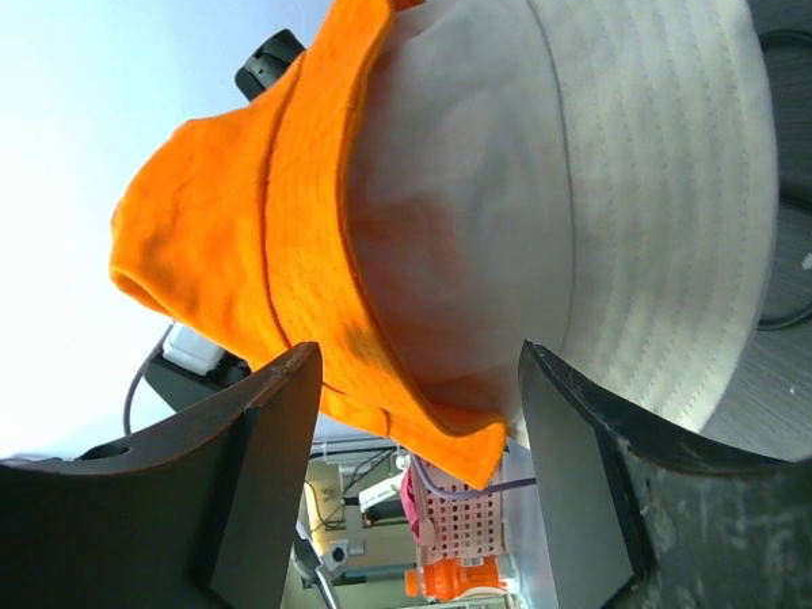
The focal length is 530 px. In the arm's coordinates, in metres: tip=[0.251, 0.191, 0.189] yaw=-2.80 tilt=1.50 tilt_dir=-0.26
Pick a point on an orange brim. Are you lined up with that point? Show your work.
Orange brim: pixel (231, 216)
Where the gripper would land if lowered straight down: (726, 342)
Offset right in the picture ≈ -0.053 m
Offset up in the picture ≈ 0.032 m
Picture right, in the arm's axes = (cos(yaw), sin(yaw)) = (cos(-2.80), sin(-2.80)) = (-0.942, -0.335)
Picture up, in the arm's axes = (-sin(yaw), cos(yaw)) = (0.335, -0.942)
Move = offset right · picture right + offset up · picture up = -0.053 · (-0.942, -0.335) + 0.032 · (0.335, -0.942) = (0.061, -0.012) m
Target = tip + move = (0.251, 0.191) + (0.061, -0.012) = (0.312, 0.179) m
Length of the move = √(0.061² + (-0.012)²) = 0.062 m
Lined up (within 0.02 m)? 0.062 ≥ 0.02, so no
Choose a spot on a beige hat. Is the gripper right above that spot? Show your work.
Beige hat: pixel (637, 163)
Where the gripper would land if lowered straight down: (726, 342)
Offset right in the picture ≈ -0.019 m
Offset up in the picture ≈ 0.051 m
Picture right, in the arm's axes = (cos(yaw), sin(yaw)) = (cos(-2.80), sin(-2.80)) = (-0.942, -0.335)
Picture up, in the arm's axes = (-sin(yaw), cos(yaw)) = (0.335, -0.942)
Move = offset right · picture right + offset up · picture up = -0.019 · (-0.942, -0.335) + 0.051 · (0.335, -0.942) = (0.035, -0.042) m
Target = tip + move = (0.251, 0.191) + (0.035, -0.042) = (0.286, 0.149) m
Length of the move = √(0.035² + (-0.042)²) = 0.055 m
Lined up (within 0.02 m)? 0.055 ≥ 0.02, so no
